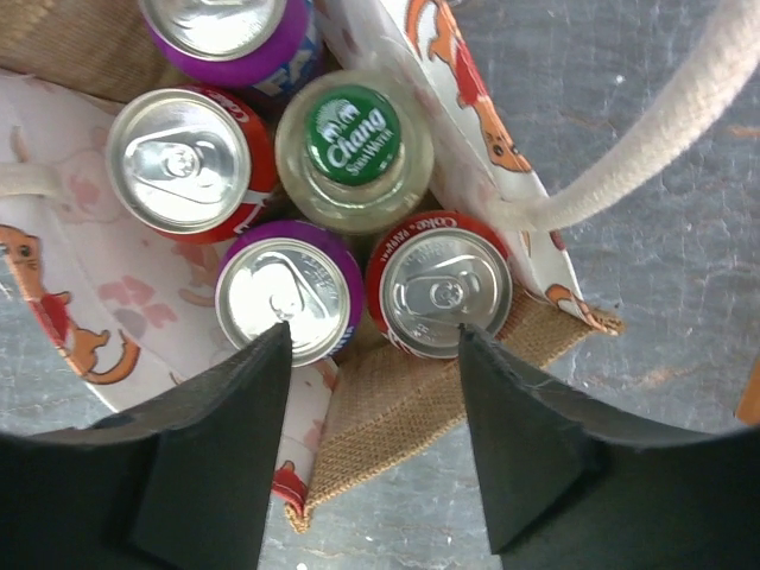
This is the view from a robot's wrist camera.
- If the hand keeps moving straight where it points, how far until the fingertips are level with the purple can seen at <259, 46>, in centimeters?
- That'd be 9.3 centimeters.
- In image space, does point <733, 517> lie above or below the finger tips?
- Point <733, 517> appears below the finger tips in the 2D image.
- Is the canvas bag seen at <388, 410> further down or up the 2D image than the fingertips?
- In the 2D image, the canvas bag seen at <388, 410> appears further down.
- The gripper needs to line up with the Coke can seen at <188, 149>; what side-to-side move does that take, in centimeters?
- Around 6.9 centimeters left.
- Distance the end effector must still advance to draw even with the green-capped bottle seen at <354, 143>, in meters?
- About 0.025 meters.
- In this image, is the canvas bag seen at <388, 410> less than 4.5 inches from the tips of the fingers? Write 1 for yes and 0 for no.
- 1
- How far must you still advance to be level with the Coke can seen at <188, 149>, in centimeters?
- About 6.7 centimeters.
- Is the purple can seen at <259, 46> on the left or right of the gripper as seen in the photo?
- Hmm, left.
